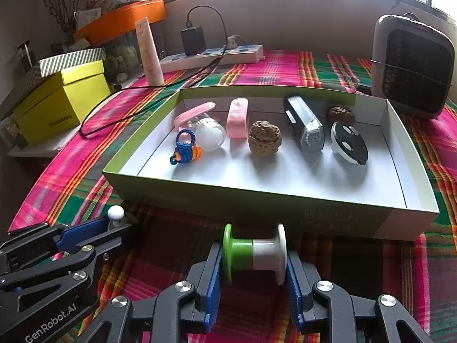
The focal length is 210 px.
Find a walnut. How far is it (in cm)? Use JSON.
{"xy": [265, 138], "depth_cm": 16.5}
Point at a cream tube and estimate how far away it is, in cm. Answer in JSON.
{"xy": [150, 52], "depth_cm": 30.1}
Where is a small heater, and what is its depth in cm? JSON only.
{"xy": [413, 66], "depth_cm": 17.0}
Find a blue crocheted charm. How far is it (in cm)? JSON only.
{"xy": [184, 148], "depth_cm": 17.4}
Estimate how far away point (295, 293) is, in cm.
7.6
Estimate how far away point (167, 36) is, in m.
0.504
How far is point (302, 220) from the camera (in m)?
0.123
